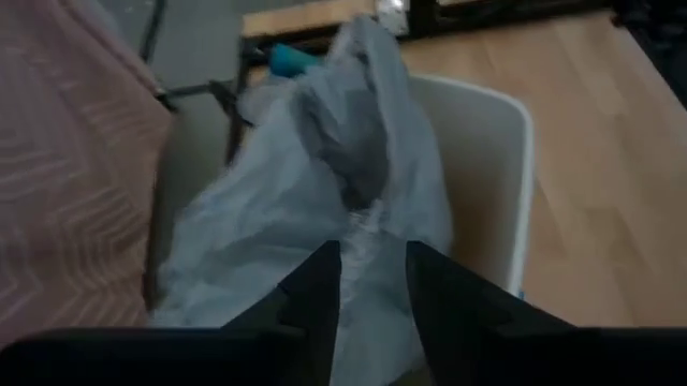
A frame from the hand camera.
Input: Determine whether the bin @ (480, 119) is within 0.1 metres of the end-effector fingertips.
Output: No
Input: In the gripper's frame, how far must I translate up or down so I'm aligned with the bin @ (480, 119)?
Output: Up: 0.021 metres
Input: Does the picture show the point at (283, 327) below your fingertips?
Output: Yes
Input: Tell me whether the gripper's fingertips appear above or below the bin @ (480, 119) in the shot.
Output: Below
